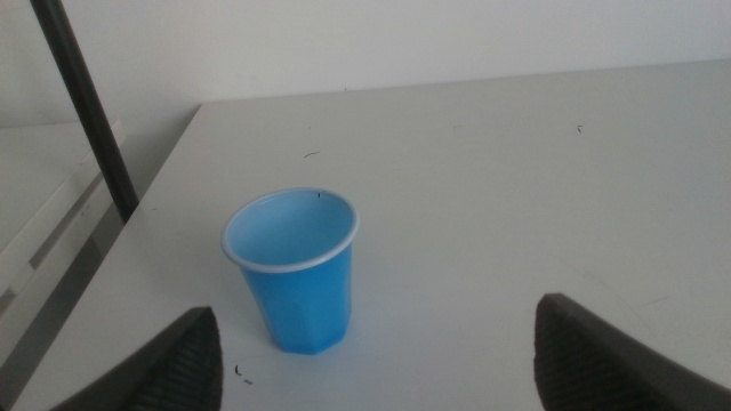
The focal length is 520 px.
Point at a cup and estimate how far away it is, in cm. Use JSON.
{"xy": [288, 235], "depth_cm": 32.5}
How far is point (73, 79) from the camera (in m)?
0.430
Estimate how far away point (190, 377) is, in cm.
10.0
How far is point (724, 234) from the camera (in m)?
0.363
